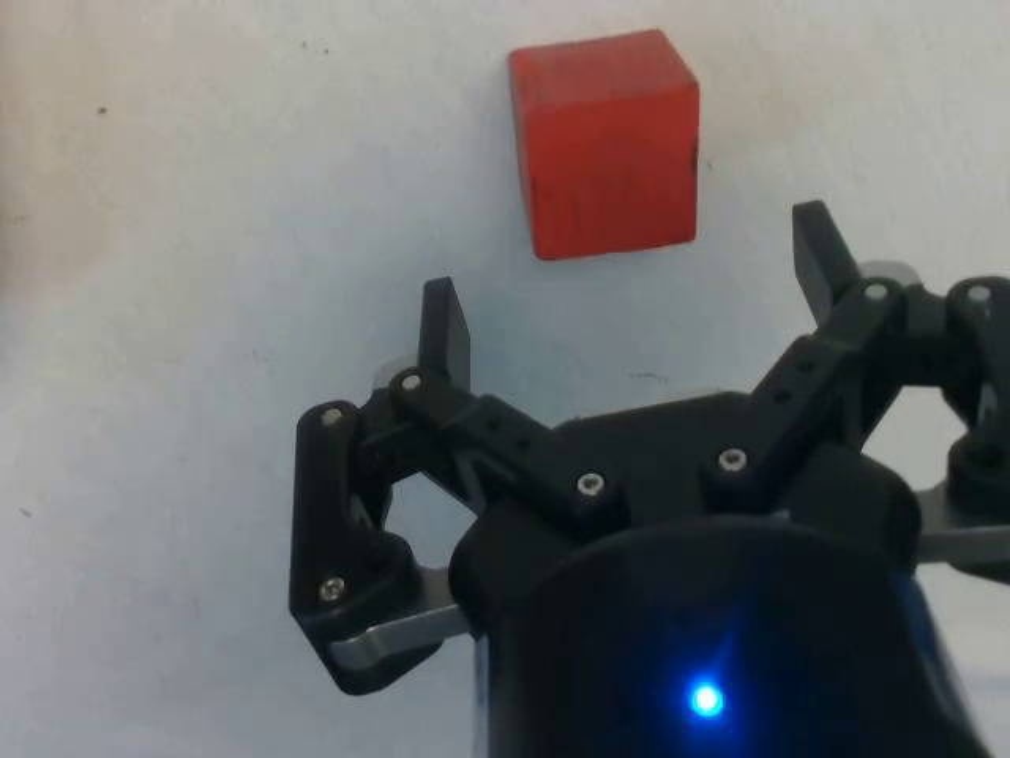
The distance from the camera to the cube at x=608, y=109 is 26.0 centimetres.
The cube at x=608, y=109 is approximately 5.0 centimetres in width.
